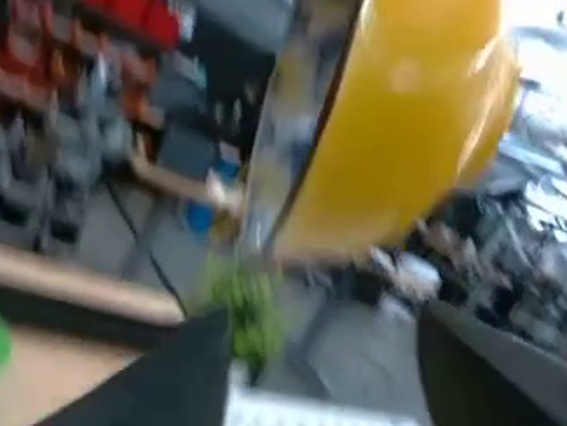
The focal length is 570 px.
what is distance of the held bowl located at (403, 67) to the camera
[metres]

I'd estimate 0.141 metres.

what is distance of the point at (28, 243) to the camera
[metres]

I'd estimate 2.393 metres.

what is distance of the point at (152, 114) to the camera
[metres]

I'd estimate 2.568 metres.

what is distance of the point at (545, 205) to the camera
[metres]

I'd estimate 4.300 metres.

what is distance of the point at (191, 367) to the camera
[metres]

I'd estimate 0.075 metres.

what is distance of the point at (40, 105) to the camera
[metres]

I'd estimate 2.238 metres.

